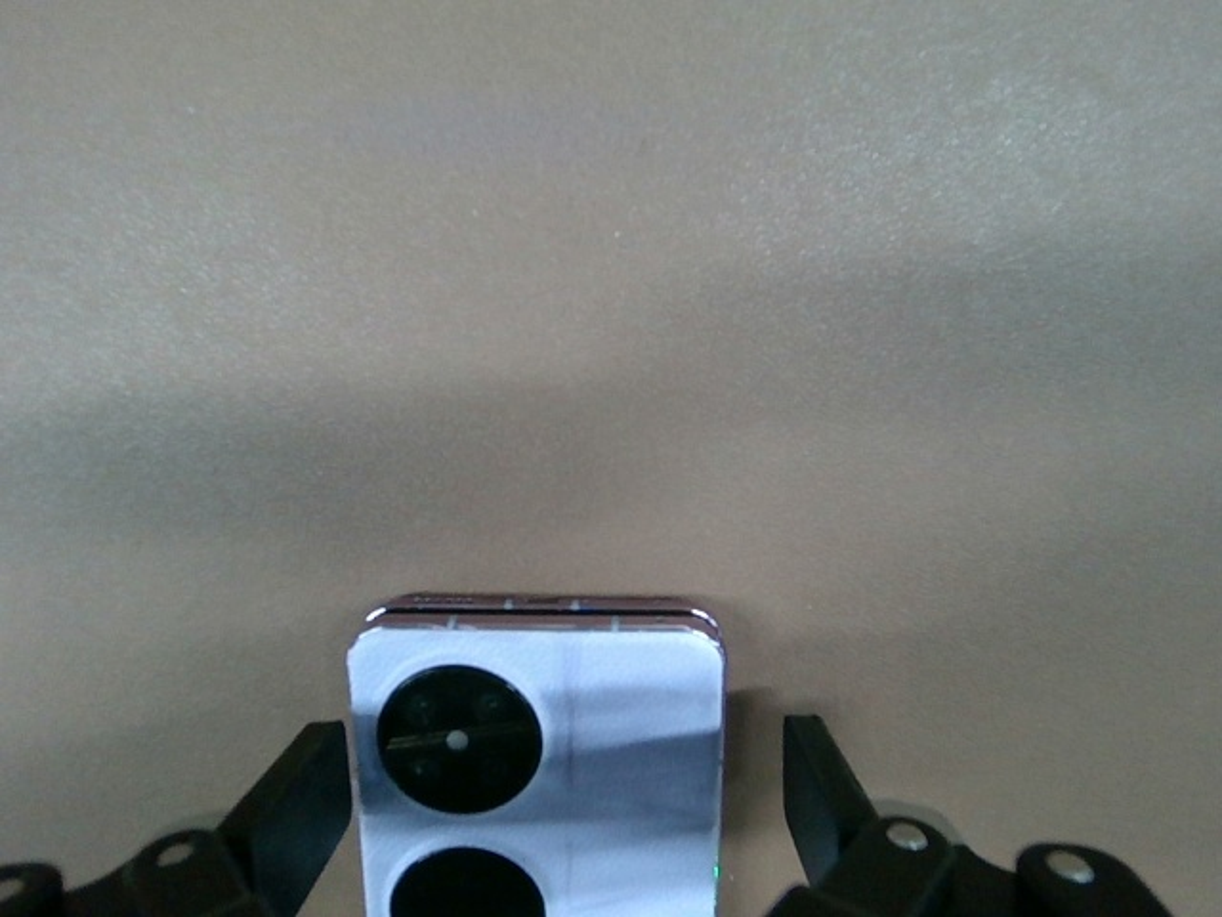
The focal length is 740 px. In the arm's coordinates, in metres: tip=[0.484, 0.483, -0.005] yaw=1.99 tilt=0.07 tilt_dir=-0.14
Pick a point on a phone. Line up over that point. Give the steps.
Phone: pixel (545, 767)
Going straight down, the gripper lands at: (567, 730)
Offset right in the picture ≈ -0.002 m
Offset up in the picture ≈ 0.006 m, ignoring height (the point only appears below the landing spot because of the viewpoint)
Picture right, in the arm's axes = (cos(yaw), sin(yaw)) = (cos(1.99), sin(1.99)) = (-0.407, 0.913)
Picture up, in the arm's axes = (-sin(yaw), cos(yaw)) = (-0.913, -0.407)
Move = offset right * picture right + offset up * picture up = -0.002 * (-0.407, 0.913) + 0.006 * (-0.913, -0.407) = (-0.005, -0.004) m
New position = tip + move = (0.484, 0.483) + (-0.005, -0.004) = (0.479, 0.479) m
Length of the move = sqrt((-0.005)^2 + (-0.004)^2) = 0.006 m
Lined up before the move (within 0.02 m)? 0.006 < 0.02, so yes
